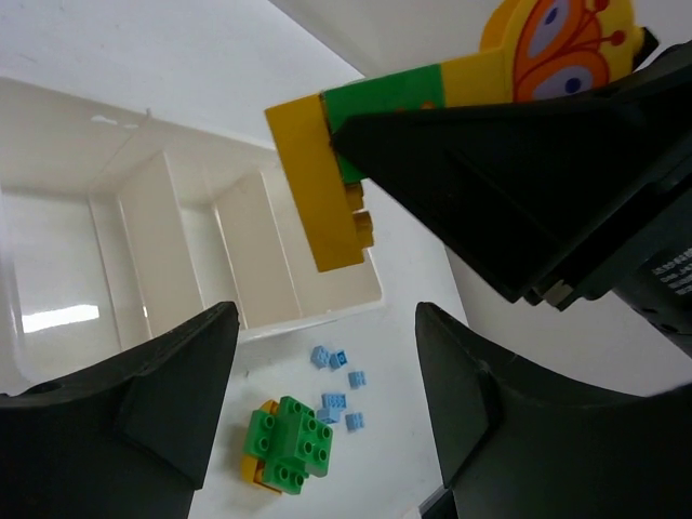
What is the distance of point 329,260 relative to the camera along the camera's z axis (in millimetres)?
163

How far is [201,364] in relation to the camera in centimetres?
11.1

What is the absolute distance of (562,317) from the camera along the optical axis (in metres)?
0.758

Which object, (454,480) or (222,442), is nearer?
(454,480)

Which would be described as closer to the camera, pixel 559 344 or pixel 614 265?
pixel 614 265

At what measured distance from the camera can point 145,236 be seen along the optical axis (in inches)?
11.21

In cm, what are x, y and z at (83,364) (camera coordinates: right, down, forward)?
(-15.9, 5.9, 25.1)

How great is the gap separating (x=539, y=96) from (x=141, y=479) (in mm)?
145

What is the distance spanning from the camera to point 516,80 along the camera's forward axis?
0.428ft

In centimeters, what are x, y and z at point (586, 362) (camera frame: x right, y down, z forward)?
(41.6, 16.9, 73.1)

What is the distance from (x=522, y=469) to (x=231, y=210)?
13.07 inches

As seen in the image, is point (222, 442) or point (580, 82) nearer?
point (580, 82)

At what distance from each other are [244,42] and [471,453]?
545 mm

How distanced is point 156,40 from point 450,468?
438 mm

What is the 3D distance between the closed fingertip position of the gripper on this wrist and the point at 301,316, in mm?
179

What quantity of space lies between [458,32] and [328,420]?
756 millimetres

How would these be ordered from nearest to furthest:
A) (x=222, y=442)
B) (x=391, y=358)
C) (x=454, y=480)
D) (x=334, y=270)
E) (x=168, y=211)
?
(x=454, y=480), (x=168, y=211), (x=222, y=442), (x=334, y=270), (x=391, y=358)

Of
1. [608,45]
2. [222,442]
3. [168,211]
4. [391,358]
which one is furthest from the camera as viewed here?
[391,358]

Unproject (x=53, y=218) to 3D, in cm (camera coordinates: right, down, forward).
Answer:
(-18.7, -3.0, 26.5)

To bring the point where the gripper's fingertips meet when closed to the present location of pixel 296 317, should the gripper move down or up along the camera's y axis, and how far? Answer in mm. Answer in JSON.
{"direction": "down", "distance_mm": 23}

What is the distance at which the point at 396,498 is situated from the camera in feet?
1.477

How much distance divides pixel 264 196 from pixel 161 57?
0.592 ft

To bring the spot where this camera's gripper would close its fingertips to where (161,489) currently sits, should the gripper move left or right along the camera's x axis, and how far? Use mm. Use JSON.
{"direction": "left", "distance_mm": 33}

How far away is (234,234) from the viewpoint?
36.2 cm

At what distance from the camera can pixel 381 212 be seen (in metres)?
0.655

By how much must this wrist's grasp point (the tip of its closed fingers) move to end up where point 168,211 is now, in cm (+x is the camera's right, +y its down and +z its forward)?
(-10.9, -5.1, 11.9)

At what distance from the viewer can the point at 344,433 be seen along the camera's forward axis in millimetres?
419
